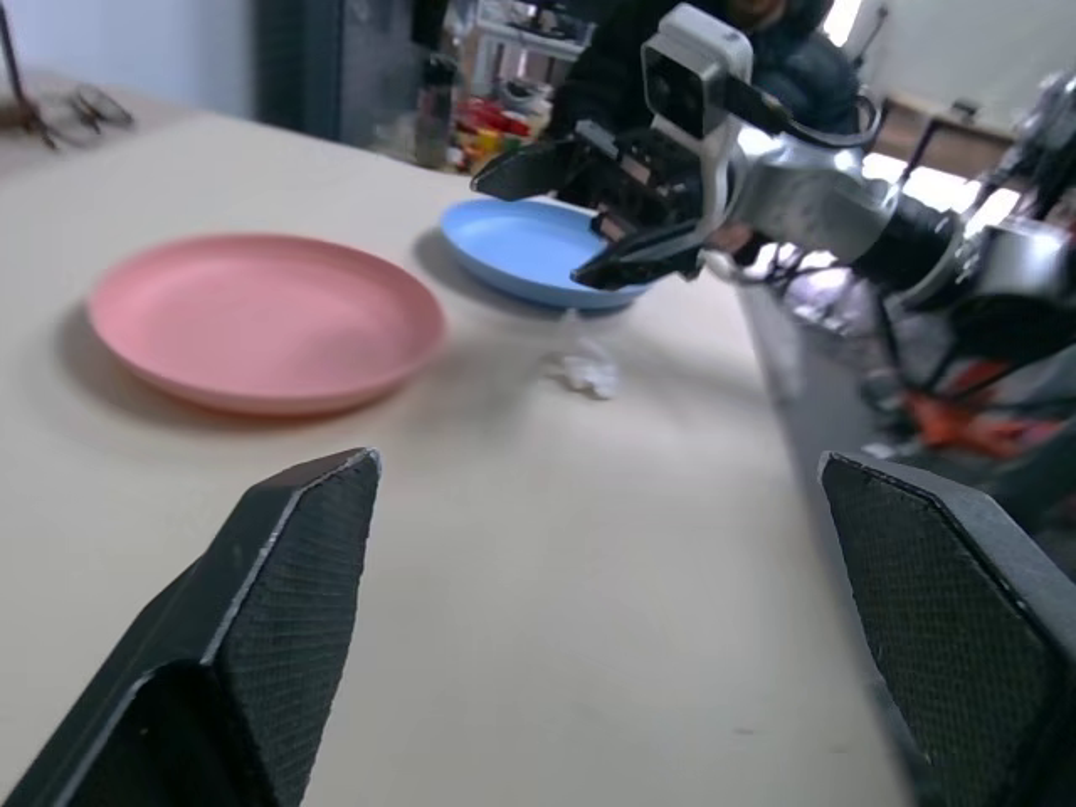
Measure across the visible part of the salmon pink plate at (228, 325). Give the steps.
Physical size ≈ 18.4 cm
Edge pixels: (93, 325), (444, 325)
Apparent size = 444 - 93 = 351 px
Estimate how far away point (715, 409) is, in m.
0.438
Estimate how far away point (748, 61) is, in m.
0.304
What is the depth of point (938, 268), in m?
0.387
